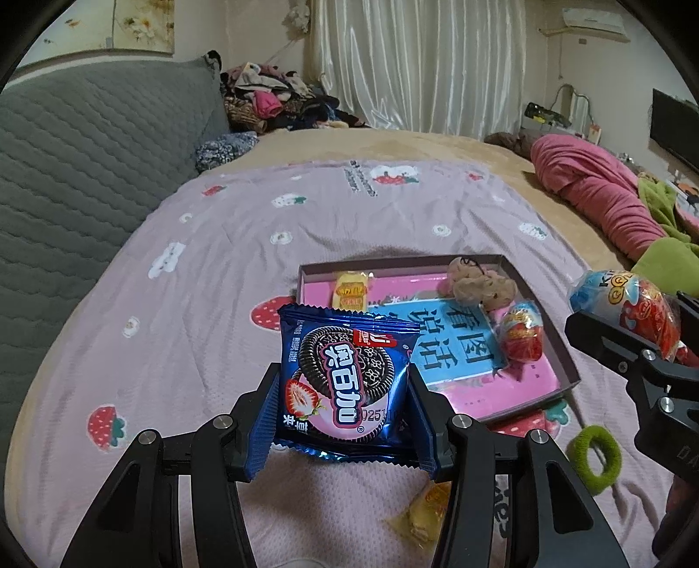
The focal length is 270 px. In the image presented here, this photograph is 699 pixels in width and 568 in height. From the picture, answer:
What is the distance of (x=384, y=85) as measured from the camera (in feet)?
5.768

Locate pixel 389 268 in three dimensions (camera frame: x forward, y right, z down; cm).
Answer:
(36.1, 5.9, -4.1)

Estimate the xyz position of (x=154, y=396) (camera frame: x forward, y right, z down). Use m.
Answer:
(0.227, -0.208, 0.106)

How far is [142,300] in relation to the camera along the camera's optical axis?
0.327m

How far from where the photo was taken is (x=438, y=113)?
6.565 ft

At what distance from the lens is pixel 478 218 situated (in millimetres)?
470

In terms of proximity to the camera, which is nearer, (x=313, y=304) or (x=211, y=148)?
(x=313, y=304)

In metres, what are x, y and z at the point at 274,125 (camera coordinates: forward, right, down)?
(1.342, -0.428, -1.044)

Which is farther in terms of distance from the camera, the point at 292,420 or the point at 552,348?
the point at 552,348

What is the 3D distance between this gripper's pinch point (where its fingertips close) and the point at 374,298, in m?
0.216

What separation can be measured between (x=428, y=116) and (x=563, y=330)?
8.198 ft

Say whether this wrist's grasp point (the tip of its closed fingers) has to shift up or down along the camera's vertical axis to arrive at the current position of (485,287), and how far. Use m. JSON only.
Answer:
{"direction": "up", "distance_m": 0.048}

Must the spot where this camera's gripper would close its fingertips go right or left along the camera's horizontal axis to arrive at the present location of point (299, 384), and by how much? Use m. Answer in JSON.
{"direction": "left", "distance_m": 0.018}

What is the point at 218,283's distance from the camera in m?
0.357

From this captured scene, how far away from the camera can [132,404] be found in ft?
0.702

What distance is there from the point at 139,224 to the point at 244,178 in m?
0.332

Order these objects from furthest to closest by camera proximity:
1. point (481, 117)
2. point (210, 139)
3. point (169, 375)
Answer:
point (481, 117) → point (210, 139) → point (169, 375)

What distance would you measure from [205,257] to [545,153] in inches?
40.69

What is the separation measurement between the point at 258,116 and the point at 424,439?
5.489 feet

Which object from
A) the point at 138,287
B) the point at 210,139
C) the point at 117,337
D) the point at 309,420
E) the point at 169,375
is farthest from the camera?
the point at 210,139

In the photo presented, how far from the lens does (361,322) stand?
0.401ft

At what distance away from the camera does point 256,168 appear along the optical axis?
71.3cm

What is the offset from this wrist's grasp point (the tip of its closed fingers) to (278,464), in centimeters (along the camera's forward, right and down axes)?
(7.0, -5.9, 11.0)

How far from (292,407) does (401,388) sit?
4.3cm

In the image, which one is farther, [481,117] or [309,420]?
[481,117]

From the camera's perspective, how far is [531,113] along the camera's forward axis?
189.1 cm

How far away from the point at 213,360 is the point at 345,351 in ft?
0.725
